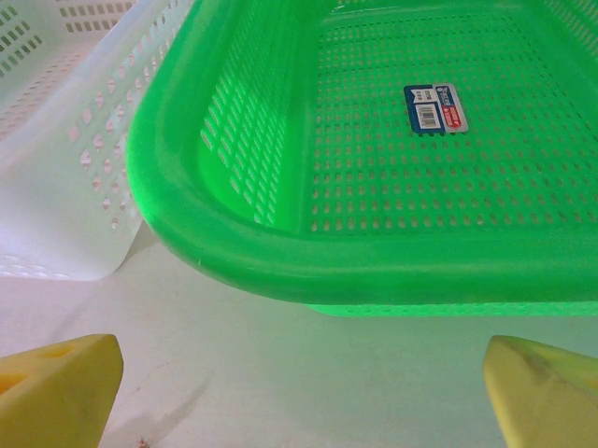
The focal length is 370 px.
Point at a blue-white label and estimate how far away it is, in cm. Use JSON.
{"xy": [434, 107], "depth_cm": 25.0}
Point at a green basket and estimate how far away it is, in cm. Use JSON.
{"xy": [283, 173], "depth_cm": 21.3}
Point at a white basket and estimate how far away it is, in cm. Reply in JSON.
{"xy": [76, 78], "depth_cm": 12.4}
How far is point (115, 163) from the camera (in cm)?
16.0
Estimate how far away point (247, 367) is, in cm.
16.1
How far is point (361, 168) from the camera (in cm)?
22.5
